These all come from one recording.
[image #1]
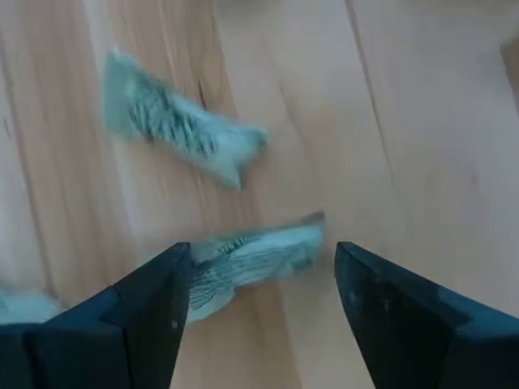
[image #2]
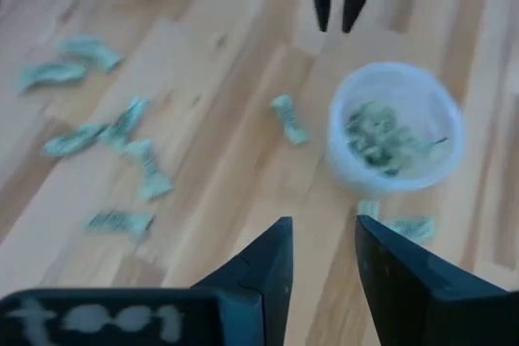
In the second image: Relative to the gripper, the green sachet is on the left.
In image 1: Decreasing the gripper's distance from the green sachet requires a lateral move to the left.
